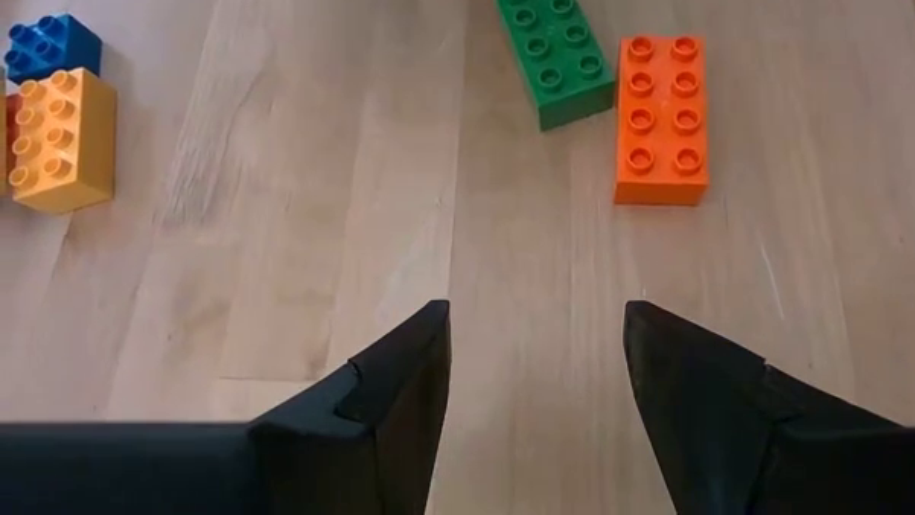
(1) If the arm adds an item to the right end of the row formed by the orange brick located at (x=63, y=174) and the green block located at (x=570, y=79), which one does it go next to, the green block located at (x=570, y=79) or the orange brick located at (x=63, y=174)?
Solution: the green block
(2) Cutting the photo along a vertical line between the orange brick located at (x=63, y=174) and the green block located at (x=570, y=79), which half, right or left, would the orange brick located at (x=63, y=174) end up in?
Solution: left
(3) Starting at the middle of the photo, does the path to the orange block located at (x=661, y=147) head towards or away from the right border?
Solution: towards
